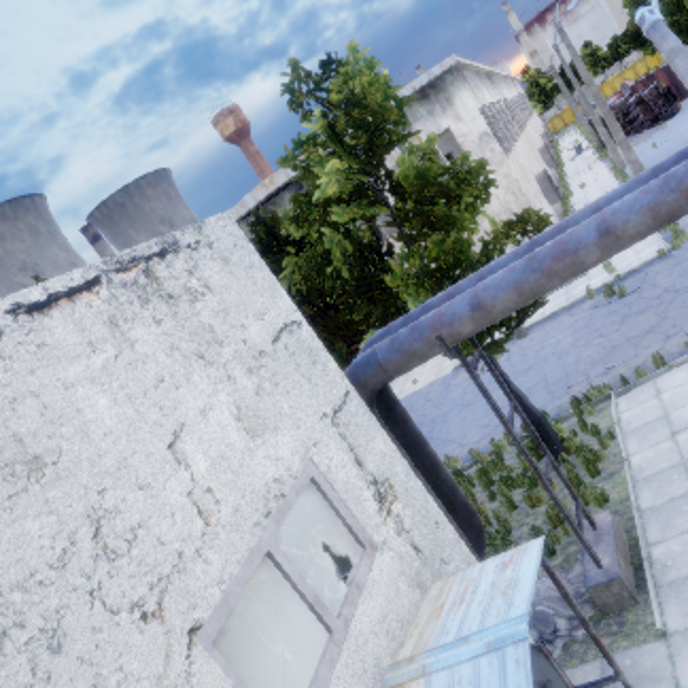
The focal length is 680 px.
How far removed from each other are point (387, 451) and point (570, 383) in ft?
36.0

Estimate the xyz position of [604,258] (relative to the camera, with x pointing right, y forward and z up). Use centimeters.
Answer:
(331, 835, 108)

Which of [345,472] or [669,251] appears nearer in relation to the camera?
[345,472]

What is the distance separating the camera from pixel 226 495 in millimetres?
6088

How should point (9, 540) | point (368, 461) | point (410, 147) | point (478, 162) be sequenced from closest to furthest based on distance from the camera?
point (9, 540) < point (368, 461) < point (478, 162) < point (410, 147)

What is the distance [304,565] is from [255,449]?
40.0 feet

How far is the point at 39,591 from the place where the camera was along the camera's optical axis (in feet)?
14.2

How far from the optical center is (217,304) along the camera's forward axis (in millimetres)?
7508

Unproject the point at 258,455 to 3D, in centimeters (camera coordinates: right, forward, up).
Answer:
(-81, 674, -111)

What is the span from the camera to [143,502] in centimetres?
532

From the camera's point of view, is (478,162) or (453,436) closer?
(478,162)

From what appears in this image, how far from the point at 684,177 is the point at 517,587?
510cm

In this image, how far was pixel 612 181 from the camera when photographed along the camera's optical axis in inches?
1626

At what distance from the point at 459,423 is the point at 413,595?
539 inches

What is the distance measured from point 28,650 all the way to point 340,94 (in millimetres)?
11740

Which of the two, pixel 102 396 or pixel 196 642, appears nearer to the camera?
pixel 196 642

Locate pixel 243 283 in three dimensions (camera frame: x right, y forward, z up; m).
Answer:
(-1.15, 8.16, 0.70)

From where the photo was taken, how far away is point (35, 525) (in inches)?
178

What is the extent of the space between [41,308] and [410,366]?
17.3 feet

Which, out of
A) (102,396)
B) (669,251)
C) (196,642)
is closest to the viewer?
(196,642)

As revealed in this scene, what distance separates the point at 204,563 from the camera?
216 inches

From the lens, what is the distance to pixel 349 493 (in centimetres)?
772

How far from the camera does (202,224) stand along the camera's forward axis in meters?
8.11
